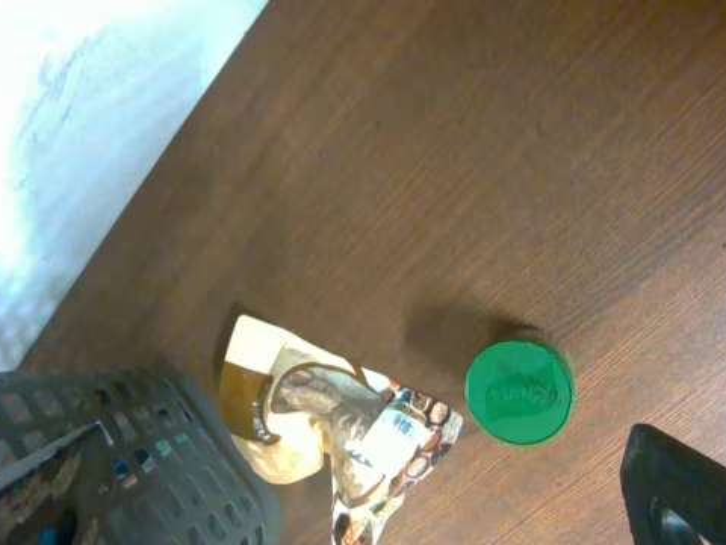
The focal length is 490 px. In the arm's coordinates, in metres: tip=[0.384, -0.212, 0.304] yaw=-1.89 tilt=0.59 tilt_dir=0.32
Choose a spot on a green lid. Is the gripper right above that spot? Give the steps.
Green lid: at (519, 386)
Spot straight below the gripper: (509, 338)
Offset right in the image ≈ 0.007 m
Offset up in the image ≈ -0.029 m
Image right, in the arm's axes = (cos(yaw), sin(yaw)) = (cos(-1.89), sin(-1.89)) = (-0.314, -0.949)
Image up, in the arm's axes = (-sin(yaw), cos(yaw)) = (0.949, -0.314)
Move = offset right * image right + offset up * image up = 0.007 * (-0.314, -0.949) + (-0.029) * (0.949, -0.314) = (-0.030, 0.002) m
Goal = tip + move = (0.384, -0.212) + (-0.030, 0.002) = (0.354, -0.210) m
Distance to move = sqrt((-0.030)^2 + 0.002^2) = 0.030 m
Lined up (within 0.02 m)? 0.030 >= 0.02, so no
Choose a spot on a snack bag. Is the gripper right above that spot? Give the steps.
Snack bag: at (307, 406)
Spot straight below the gripper: (509, 338)
Offset right in the image ≈ -0.172 m
Offset up in the image ≈ -0.069 m
Image right, in the arm's axes = (cos(yaw), sin(yaw)) = (cos(-1.89), sin(-1.89)) = (-0.314, -0.949)
Image up, in the arm's axes = (-sin(yaw), cos(yaw)) = (0.949, -0.314)
Move = offset right * image right + offset up * image up = -0.172 * (-0.314, -0.949) + (-0.069) * (0.949, -0.314) = (-0.011, 0.185) m
Goal = tip + move = (0.384, -0.212) + (-0.011, 0.185) = (0.373, -0.027) m
Distance to move = sqrt((-0.011)^2 + 0.185^2) = 0.185 m
Lined up (within 0.02 m)? 0.185 >= 0.02, so no
